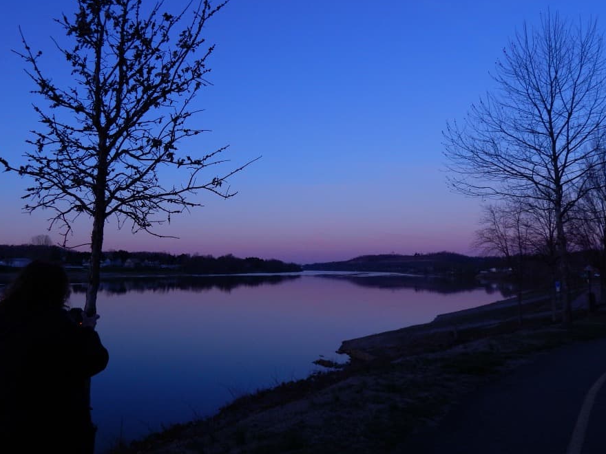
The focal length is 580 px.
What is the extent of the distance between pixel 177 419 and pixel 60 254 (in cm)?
851

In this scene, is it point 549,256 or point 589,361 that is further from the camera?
point 549,256

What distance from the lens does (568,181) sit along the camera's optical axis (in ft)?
63.6

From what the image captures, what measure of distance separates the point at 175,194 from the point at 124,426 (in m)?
9.38

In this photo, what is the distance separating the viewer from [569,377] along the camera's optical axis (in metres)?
10.7

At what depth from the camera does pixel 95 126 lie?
223 inches

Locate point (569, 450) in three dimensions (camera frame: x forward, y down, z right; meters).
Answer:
(6.15, 2.34, 2.79)

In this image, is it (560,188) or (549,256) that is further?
(549,256)

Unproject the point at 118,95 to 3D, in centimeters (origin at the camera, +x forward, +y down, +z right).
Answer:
(565, -130, -182)

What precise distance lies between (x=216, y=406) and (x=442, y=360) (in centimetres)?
602

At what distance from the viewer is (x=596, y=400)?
869 cm

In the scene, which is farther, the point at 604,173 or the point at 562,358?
the point at 604,173

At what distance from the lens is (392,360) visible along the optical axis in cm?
1712

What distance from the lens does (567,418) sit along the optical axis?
7.56 metres

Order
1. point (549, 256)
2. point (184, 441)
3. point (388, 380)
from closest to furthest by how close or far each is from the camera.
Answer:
point (184, 441) → point (388, 380) → point (549, 256)

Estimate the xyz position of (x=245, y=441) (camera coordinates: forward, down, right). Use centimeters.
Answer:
(704, 260, -70)

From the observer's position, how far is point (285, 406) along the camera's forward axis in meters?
10.4

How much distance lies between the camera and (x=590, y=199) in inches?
1219

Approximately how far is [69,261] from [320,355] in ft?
63.3

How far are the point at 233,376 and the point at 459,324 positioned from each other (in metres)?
18.2

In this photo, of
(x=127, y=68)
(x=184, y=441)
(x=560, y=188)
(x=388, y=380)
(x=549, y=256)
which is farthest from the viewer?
(x=549, y=256)

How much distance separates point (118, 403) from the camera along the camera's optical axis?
52.2ft

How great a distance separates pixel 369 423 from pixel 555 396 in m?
3.46
